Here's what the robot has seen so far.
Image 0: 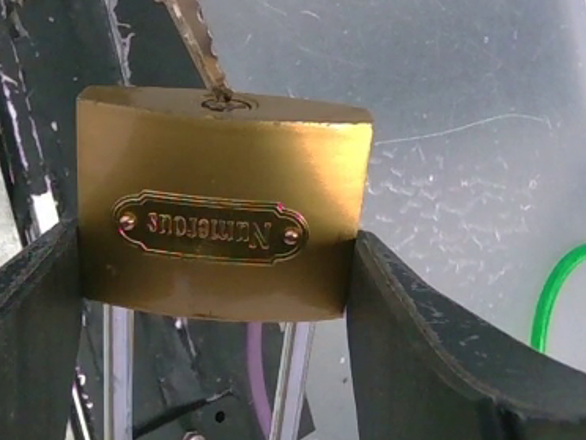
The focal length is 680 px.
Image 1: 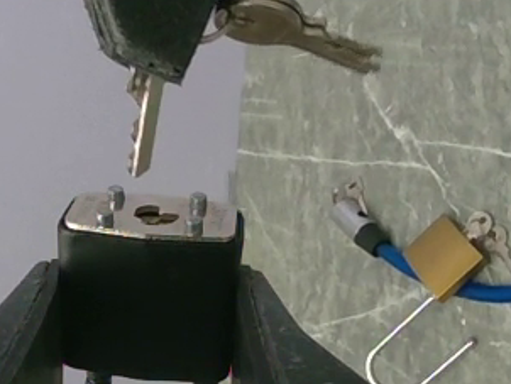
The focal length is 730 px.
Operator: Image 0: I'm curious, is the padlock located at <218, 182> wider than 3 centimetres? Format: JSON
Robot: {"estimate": true}
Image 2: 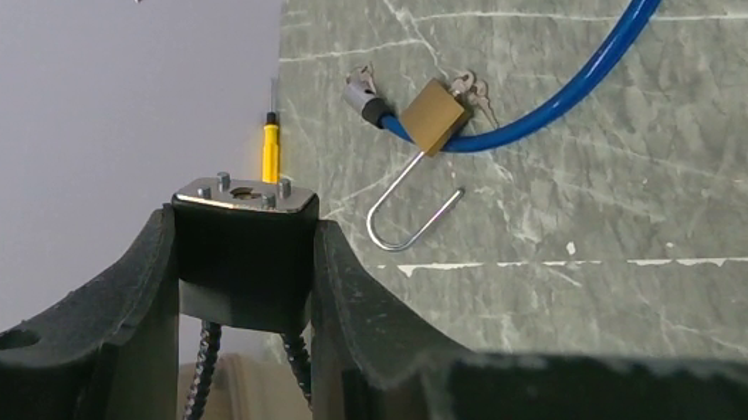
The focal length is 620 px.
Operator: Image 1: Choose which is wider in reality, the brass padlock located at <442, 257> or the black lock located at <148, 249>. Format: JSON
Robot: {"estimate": "brass padlock"}
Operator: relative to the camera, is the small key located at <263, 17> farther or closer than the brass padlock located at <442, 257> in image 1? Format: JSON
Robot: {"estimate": "closer"}
